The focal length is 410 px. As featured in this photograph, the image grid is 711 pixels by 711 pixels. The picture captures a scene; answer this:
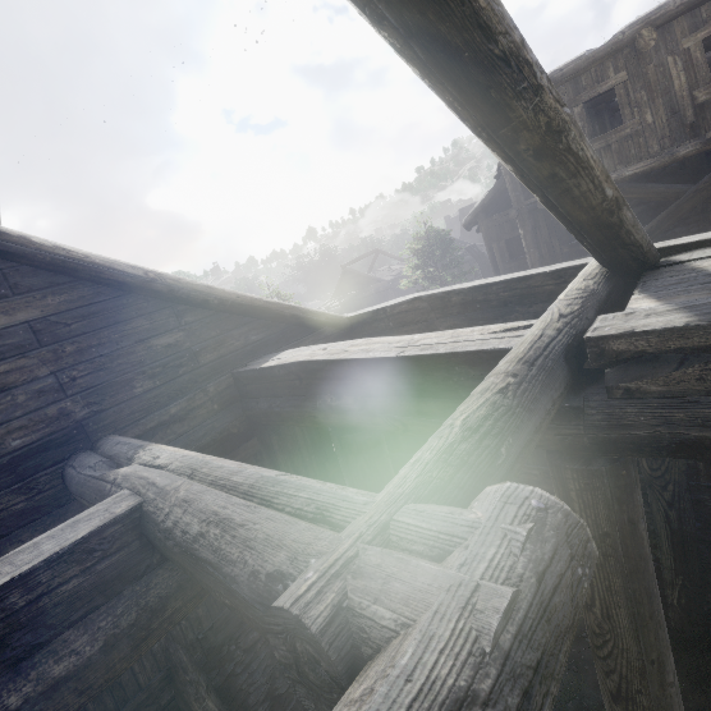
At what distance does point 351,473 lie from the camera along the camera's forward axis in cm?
455

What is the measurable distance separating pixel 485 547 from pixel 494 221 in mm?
18110

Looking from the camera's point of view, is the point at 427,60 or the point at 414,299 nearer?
the point at 427,60

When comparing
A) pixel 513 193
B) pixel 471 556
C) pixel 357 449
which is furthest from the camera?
pixel 513 193

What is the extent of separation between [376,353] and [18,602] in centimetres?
285

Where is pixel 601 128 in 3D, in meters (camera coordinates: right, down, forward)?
(9.43, -8.72, 15.47)

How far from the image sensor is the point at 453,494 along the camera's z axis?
159cm

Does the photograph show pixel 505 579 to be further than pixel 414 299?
No

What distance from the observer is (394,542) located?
1378 millimetres

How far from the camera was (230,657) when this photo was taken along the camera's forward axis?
5718 mm

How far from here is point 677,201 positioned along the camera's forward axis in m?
10.6

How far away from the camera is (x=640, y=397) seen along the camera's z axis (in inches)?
95.1

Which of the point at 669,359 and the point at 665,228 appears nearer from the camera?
the point at 669,359

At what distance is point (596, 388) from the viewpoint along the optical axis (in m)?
2.60

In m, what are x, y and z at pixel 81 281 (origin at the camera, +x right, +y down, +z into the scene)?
(-3.21, -0.87, 4.71)

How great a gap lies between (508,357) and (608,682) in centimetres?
310

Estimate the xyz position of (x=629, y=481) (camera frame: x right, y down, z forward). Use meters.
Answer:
(1.80, 0.82, 2.74)

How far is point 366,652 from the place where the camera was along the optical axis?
111cm

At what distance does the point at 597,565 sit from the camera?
3061mm

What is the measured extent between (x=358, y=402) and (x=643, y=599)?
8.58 feet

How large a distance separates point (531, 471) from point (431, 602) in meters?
5.82

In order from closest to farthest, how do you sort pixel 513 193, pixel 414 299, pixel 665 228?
pixel 414 299 < pixel 665 228 < pixel 513 193

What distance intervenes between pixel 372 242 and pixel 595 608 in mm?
58772
